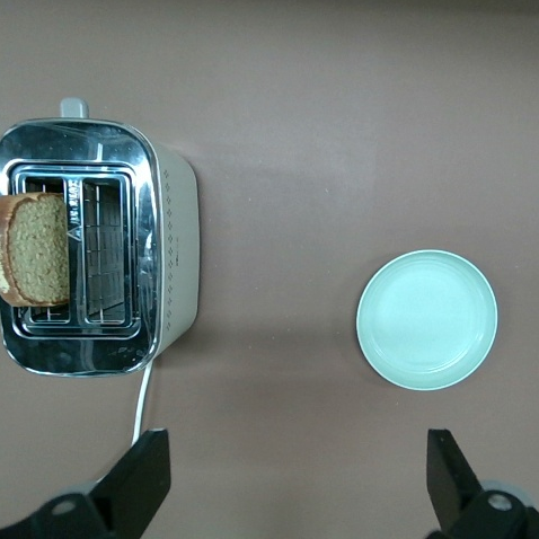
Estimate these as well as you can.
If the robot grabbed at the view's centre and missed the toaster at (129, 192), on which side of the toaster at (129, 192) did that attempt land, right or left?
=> right
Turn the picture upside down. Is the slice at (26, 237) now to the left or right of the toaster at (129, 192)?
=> right
